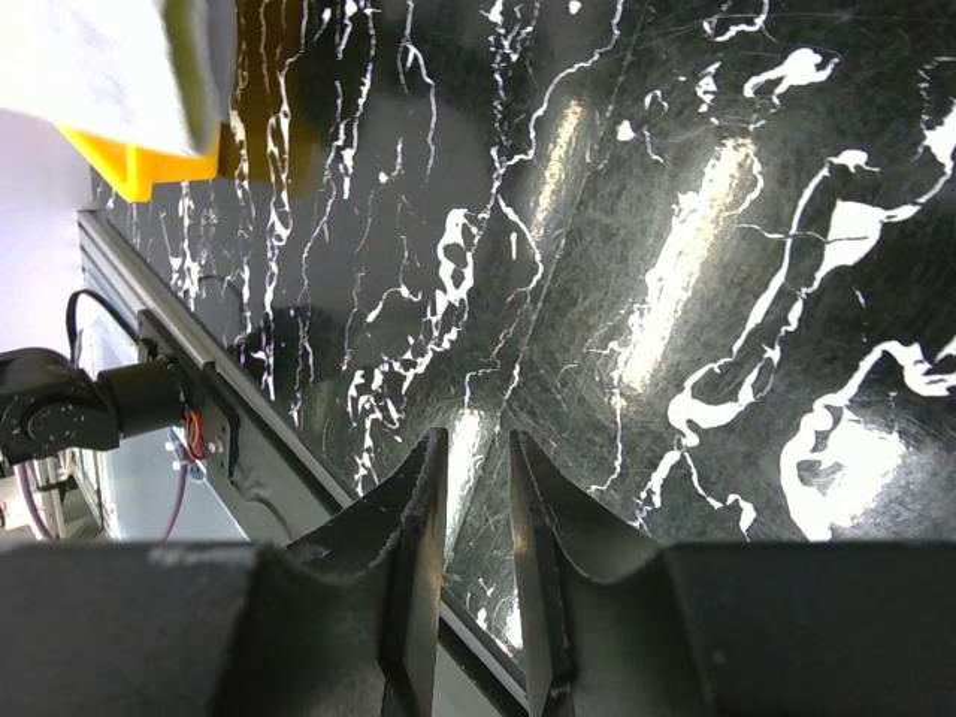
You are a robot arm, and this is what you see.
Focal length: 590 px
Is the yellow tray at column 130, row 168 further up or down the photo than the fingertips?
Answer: Up.
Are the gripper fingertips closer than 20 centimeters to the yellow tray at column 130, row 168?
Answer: No.
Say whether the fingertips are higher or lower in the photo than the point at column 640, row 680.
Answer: Higher.
